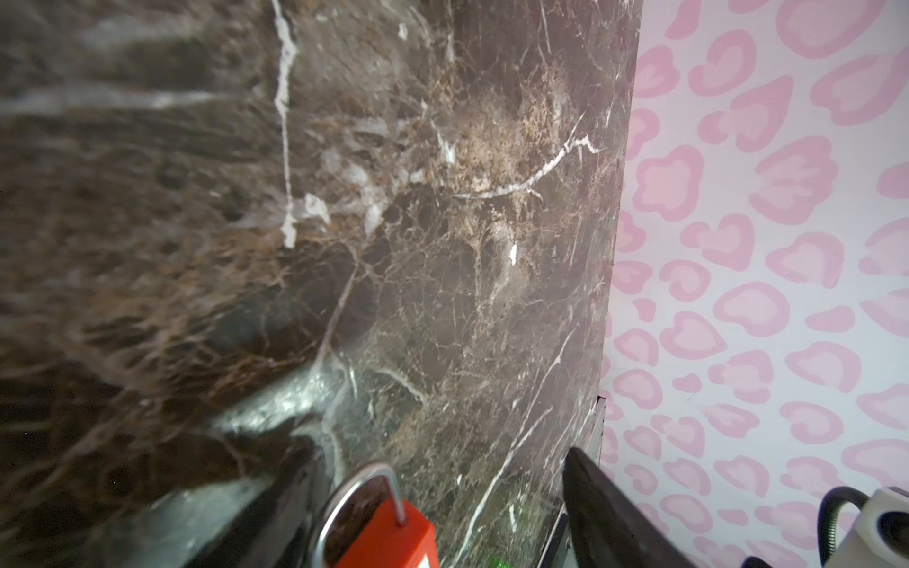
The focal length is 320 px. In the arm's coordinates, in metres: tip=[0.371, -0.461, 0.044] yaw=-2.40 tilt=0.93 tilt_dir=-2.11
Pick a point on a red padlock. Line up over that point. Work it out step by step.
Red padlock: at (396, 543)
Spot straight below the gripper: (369, 424)
Offset right in the image ≈ -0.003 m
Offset up in the image ≈ -0.035 m
Image right, in the arm's axes = (cos(yaw), sin(yaw)) = (cos(-2.40), sin(-2.40)) = (-0.737, -0.675)
Image up, in the arm's axes = (-sin(yaw), cos(yaw)) = (0.675, -0.737)
Move = offset right × image right + offset up × image up = -0.003 × (-0.737, -0.675) + (-0.035) × (0.675, -0.737) = (-0.021, 0.028) m
New position = tip + move = (0.371, -0.461) + (-0.021, 0.028) = (0.350, -0.433) m
Length of the move = √((-0.021)² + 0.028²) = 0.035 m
Lined up to begin with (within 0.02 m)? 0.035 ≥ 0.02, so no
